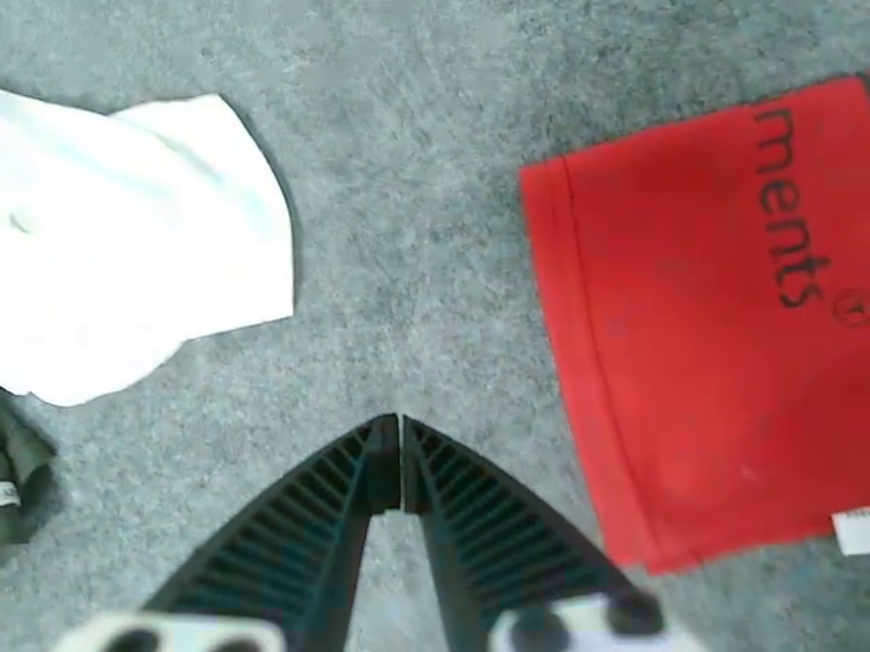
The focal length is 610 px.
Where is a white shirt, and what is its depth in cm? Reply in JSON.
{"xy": [136, 245], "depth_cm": 24.1}
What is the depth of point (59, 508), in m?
0.271
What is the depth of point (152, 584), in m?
0.264
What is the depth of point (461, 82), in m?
0.232
